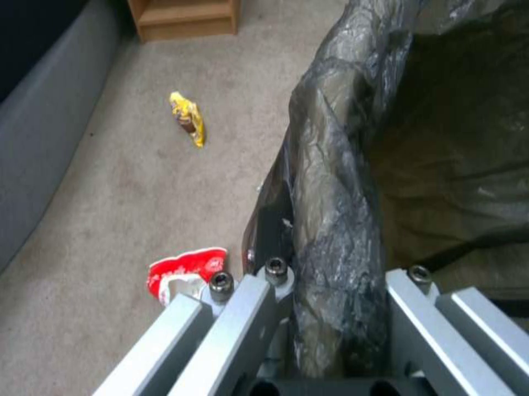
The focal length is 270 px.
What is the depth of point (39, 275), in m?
0.612
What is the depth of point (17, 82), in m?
0.623
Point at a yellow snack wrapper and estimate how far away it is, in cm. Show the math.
Position in the image: (186, 113)
Opposite edges: (180, 124), (198, 111)
Apparent size = √((198 − 180)² + (124 − 111)²) = 22 px
Real size ≈ 6.4 cm
Distance from the camera = focal length × real size ÷ apparent size = 270 × 6.4 ÷ 22 = 78.5 cm
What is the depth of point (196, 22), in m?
1.070
